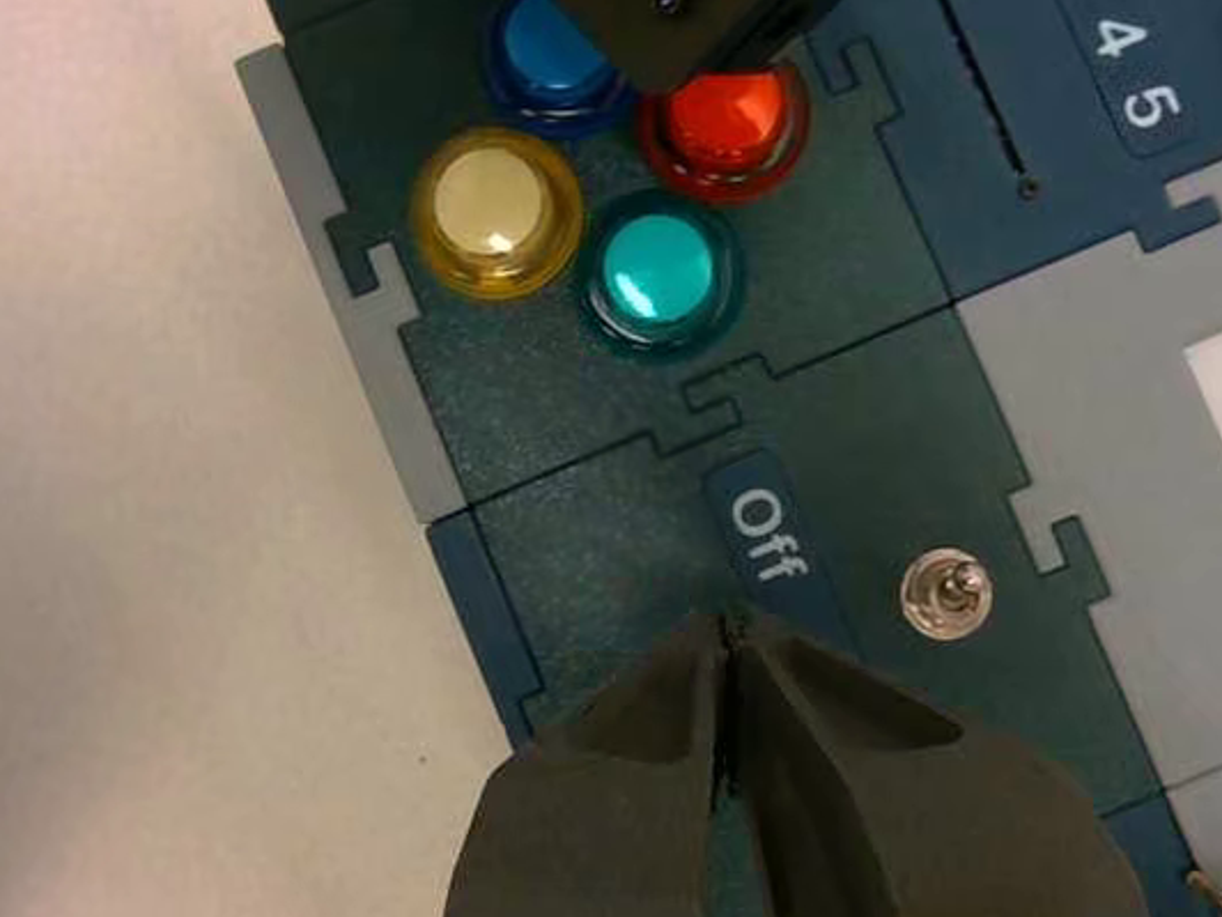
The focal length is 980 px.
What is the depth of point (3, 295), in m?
0.278
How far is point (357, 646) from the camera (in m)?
0.270
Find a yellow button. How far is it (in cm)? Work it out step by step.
Pixel: (497, 196)
Edges: (412, 214), (584, 214)
Apparent size = 584 - 412 = 172 px
Physical size ~ 3.2 cm
Depth = focal length * physical size / apparent size = 980 * 3.2 / 172 = 18.2 cm
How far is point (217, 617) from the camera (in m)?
0.272
